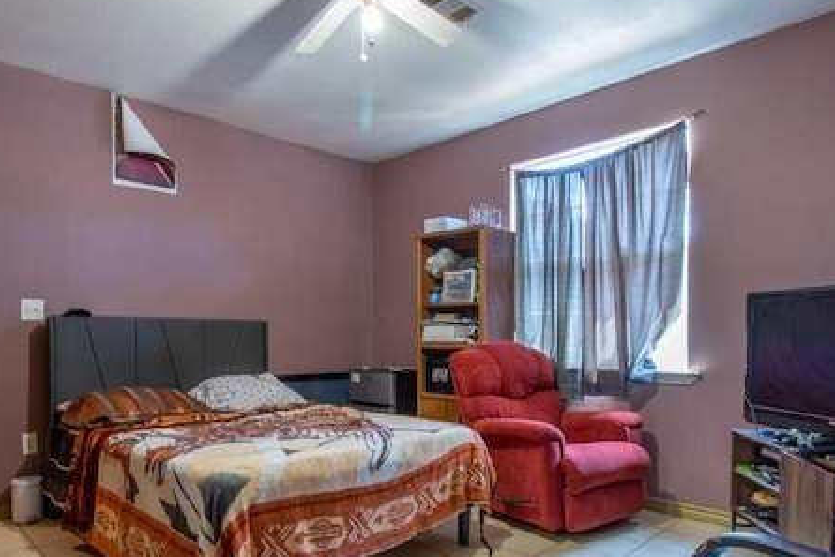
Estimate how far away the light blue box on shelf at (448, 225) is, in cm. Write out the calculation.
Opposite edges: (422, 226), (467, 221)
Real span ~ 32.9 cm
Apparent span = sqrt((467 - 422)**2 + (226 - 221)**2) = 45 px
Focal length ~ 550 px
Depth = focal length * real span / apparent span = 550 * 32.9 / 45 = 402.1 cm
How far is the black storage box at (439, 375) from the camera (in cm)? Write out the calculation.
Opposite edges: (437, 349), (437, 394)
Real span ~ 33.7 cm
Apparent span = 394 - 349 = 45 px
Depth = focal length * real span / apparent span = 550 * 33.7 / 45 = 411.9 cm
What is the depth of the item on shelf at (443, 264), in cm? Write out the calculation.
Opposite edges: (427, 272), (456, 252)
Real span ~ 26.6 cm
Apparent span = sqrt((456 - 427)**2 + (272 - 252)**2) = 35 px
Depth = focal length * real span / apparent span = 550 * 26.6 / 35 = 418.0 cm
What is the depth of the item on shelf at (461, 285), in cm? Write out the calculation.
Opposite edges: (441, 285), (477, 285)
Real span ~ 25.7 cm
Apparent span = 477 - 441 = 36 px
Depth = focal length * real span / apparent span = 550 * 25.7 / 36 = 392.6 cm
